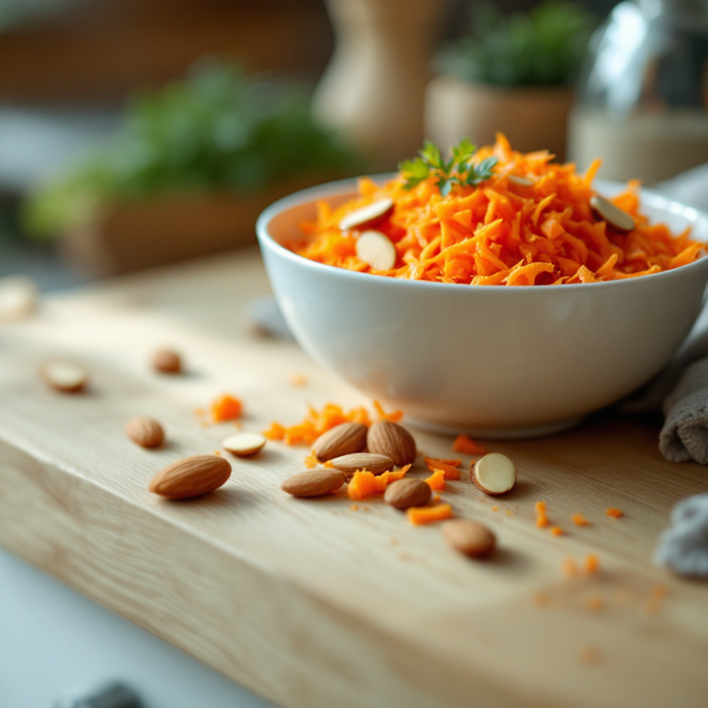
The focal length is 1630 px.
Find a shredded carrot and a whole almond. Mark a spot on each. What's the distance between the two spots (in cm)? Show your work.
Shredded carrot: pixel (503, 230), depth ≈ 48.5 cm
Whole almond: pixel (191, 477), depth ≈ 47.7 cm
Offset in the image plane ≈ 11.8 cm
Depth offset = 48.5 - 47.7 = 0.8 cm
Straight-line distance = sqrt(offset in the image plane^2 + depth offset^2) = sqrt(11.8^2 + 0.8^2) = 11.8 cm
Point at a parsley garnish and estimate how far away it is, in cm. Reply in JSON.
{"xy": [447, 168], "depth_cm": 50.9}
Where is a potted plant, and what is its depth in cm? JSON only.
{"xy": [188, 172], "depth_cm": 79.2}
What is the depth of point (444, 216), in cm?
49.3
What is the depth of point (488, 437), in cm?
51.8
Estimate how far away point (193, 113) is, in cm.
80.4
